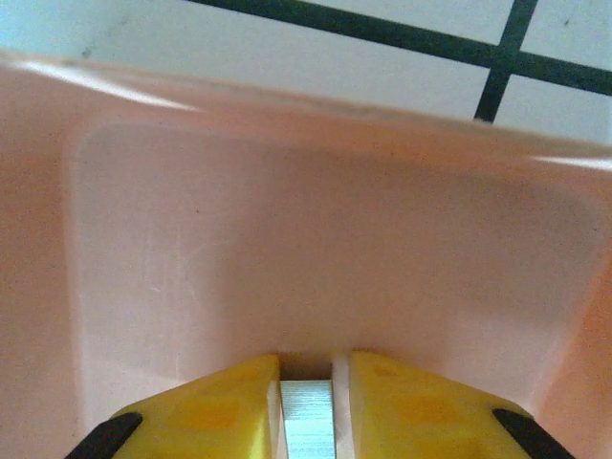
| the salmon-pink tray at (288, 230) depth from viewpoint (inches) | 3.1 |
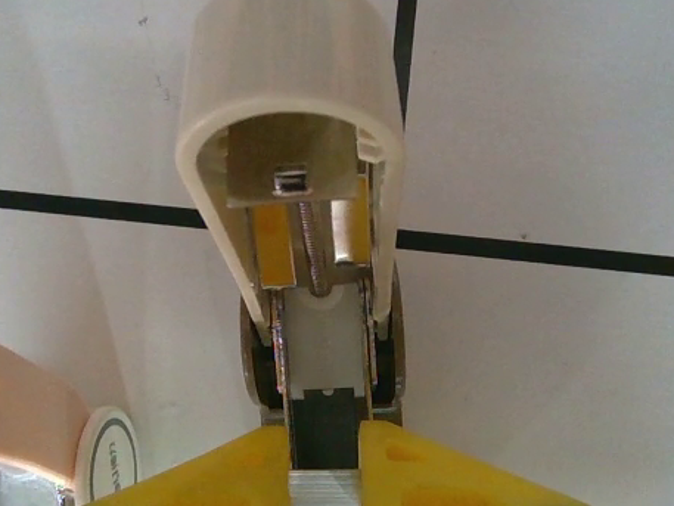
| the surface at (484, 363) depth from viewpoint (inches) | 4.8 |
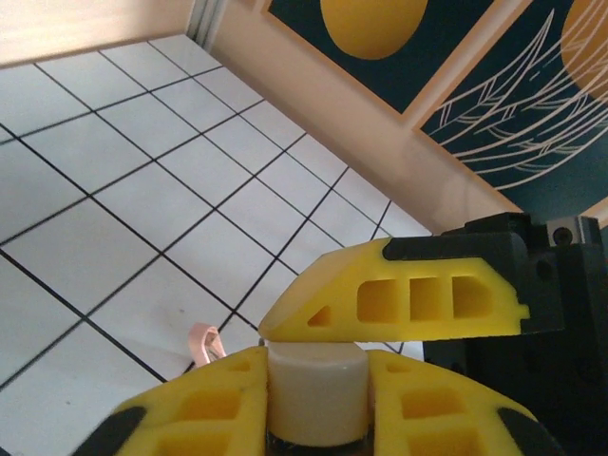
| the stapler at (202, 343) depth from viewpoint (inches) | 11.8 |
